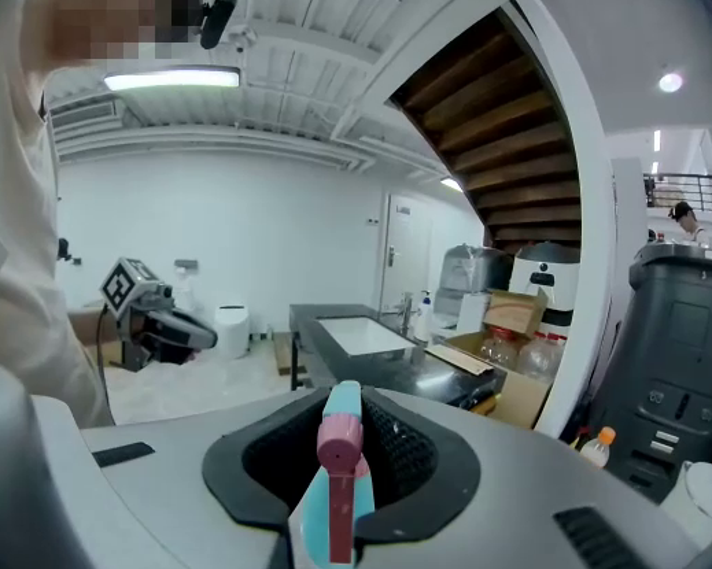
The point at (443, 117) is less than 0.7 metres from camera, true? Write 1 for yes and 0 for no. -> 0
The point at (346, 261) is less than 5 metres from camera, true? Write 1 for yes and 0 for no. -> 1
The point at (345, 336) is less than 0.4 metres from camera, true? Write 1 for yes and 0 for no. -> 0
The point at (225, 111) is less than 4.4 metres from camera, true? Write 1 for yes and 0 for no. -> 1
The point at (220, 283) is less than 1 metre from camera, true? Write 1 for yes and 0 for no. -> 0
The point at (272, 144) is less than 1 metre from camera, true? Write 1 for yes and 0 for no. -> 0
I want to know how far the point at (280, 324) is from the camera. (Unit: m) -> about 2.74 metres
